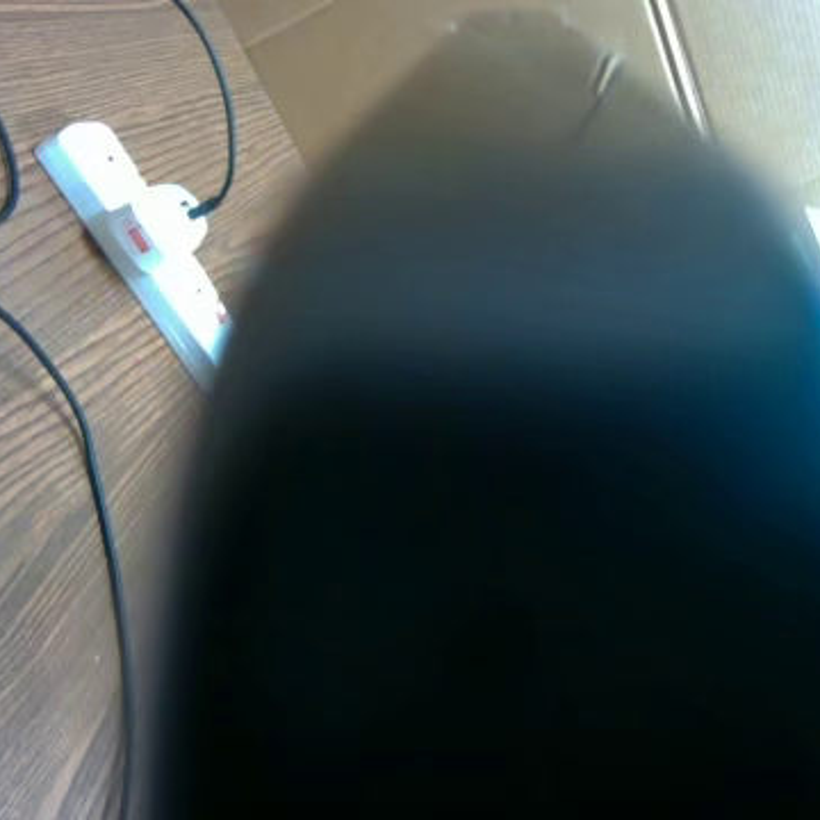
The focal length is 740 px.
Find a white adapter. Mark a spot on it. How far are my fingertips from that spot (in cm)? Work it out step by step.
Where the fingertips would meet: pixel (500, 674), depth: about 9.5 cm
White adapter: pixel (144, 228), depth: about 49.2 cm
Forward = object depth - fingertip depth = 49.2 - 9.5 = 39.7 cm
Right of the fingertips: about -24.1 cm
Down from the fingertips: about -15.6 cm
Total distance = sqrt(forward^2 + right^2 + down^2) = sqrt(39.7^2 + (-24.1)^2 + (-15.6)^2) = 49.0 cm
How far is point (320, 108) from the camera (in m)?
0.868
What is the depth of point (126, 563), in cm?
44.9
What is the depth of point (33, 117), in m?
0.495
